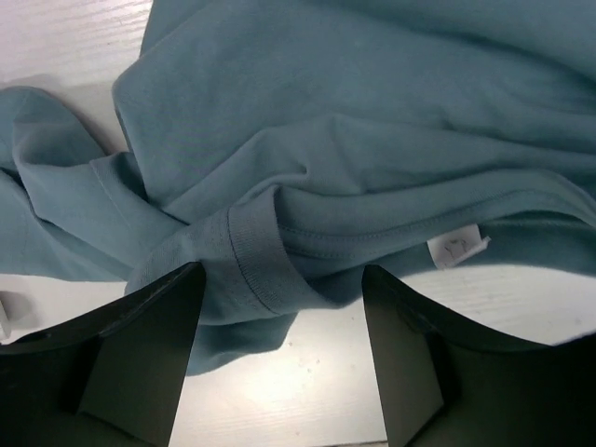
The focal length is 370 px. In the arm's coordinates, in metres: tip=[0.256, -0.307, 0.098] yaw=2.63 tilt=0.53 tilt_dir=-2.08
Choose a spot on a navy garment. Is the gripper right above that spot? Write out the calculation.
Navy garment: pixel (311, 139)
Spot straight below the gripper: (280, 270)
Error right in the picture ≈ 0.012 m
Error up in the picture ≈ 0.049 m
Picture right, in the arm's axes = (cos(yaw), sin(yaw)) = (cos(2.63), sin(2.63)) = (-0.872, 0.490)
Picture up, in the arm's axes = (-sin(yaw), cos(yaw)) = (-0.490, -0.872)
Move = error right × picture right + error up × picture up = 0.012 × (-0.872, 0.490) + 0.049 × (-0.490, -0.872) = (-0.034, -0.037) m
New position = tip + move = (0.256, -0.307) + (-0.034, -0.037) = (0.222, -0.344) m
Distance to move = √((-0.034)² + (-0.037)²) = 0.050 m
Lined up (within 0.02 m)? 0.050 ≥ 0.02, so no
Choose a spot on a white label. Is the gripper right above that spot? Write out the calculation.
White label: pixel (452, 247)
Spot straight below the gripper: (280, 270)
Error right in the picture ≈ 0.080 m
Error up in the picture ≈ 0.000 m
Picture right, in the arm's axes = (cos(yaw), sin(yaw)) = (cos(2.63), sin(2.63)) = (-0.872, 0.490)
Picture up, in the arm's axes = (-sin(yaw), cos(yaw)) = (-0.490, -0.872)
Move = error right × picture right + error up × picture up = 0.080 × (-0.872, 0.490) + 0.000 × (-0.490, -0.872) = (-0.070, 0.039) m
New position = tip + move = (0.256, -0.307) + (-0.070, 0.039) = (0.186, -0.268) m
Distance to move = √((-0.070)² + 0.039²) = 0.080 m
Lined up (within 0.02 m)? 0.080 ≥ 0.02, so no
